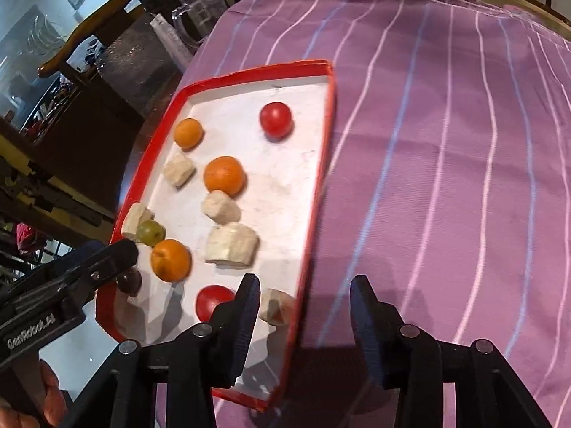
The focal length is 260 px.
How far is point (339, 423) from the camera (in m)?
0.127
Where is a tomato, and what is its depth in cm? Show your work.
Pixel: (275, 116)
Edge pixels: (260, 124), (292, 116)
Size in the image = √((292 − 260)² + (124 − 116)²) = 33 px
True size ≈ 2.9 cm
Distance = focal length × true size / size in the image = 260 × 2.9 / 33 = 22.8 cm
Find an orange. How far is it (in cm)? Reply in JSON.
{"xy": [170, 258], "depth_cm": 18.3}
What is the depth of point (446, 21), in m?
0.263
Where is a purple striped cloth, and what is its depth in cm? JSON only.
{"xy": [486, 180], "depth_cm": 16.5}
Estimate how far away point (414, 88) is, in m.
0.215
